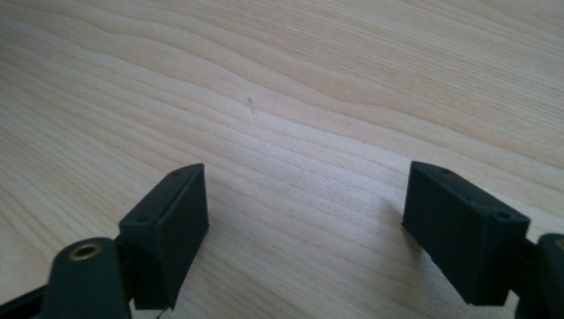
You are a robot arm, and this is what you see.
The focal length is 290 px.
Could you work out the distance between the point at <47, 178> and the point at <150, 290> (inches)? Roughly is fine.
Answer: 3 in
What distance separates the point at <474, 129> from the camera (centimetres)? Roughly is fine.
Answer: 13 cm
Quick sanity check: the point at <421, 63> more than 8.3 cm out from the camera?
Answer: Yes
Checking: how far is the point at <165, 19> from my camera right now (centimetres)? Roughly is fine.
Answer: 16 cm
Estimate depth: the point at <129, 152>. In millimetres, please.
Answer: 120 mm
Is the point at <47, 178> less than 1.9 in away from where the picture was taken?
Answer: No
